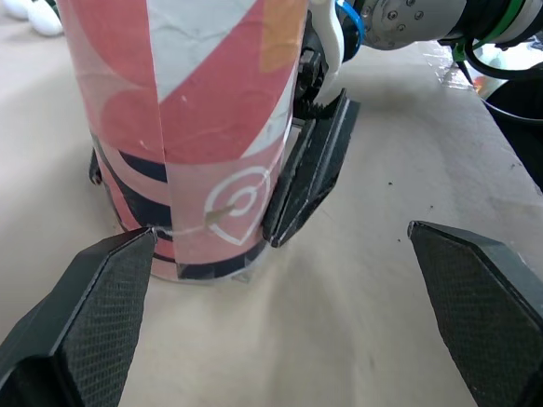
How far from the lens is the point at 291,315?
13.0 centimetres

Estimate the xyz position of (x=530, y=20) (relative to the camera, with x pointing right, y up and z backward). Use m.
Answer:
(0.165, 0.116, -0.235)

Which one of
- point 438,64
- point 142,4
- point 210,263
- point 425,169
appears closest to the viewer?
point 142,4

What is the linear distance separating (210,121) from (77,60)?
0.116 ft

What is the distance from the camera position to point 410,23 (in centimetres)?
23.0

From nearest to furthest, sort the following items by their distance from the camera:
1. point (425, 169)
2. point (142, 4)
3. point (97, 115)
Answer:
point (142, 4) < point (97, 115) < point (425, 169)

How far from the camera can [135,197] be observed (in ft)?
0.36

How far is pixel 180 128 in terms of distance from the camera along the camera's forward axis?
3.54 inches

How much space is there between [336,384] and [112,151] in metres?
0.10

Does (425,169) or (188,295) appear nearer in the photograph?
(188,295)

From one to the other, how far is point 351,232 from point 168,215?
0.09 metres

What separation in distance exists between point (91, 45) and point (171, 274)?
0.263 feet

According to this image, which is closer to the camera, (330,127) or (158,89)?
(158,89)

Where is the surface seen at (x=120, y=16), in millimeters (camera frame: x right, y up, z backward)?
(-31, 38, -73)

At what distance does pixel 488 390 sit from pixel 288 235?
73mm

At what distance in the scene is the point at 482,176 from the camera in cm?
20.6

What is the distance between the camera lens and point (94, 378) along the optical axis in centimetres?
6.3

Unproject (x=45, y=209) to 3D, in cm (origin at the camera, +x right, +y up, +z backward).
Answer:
(-10.1, -0.3, -15.9)

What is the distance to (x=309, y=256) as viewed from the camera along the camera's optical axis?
0.15 m

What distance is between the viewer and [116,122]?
0.09 meters

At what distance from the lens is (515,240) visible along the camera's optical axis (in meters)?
0.17

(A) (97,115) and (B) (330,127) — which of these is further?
(B) (330,127)
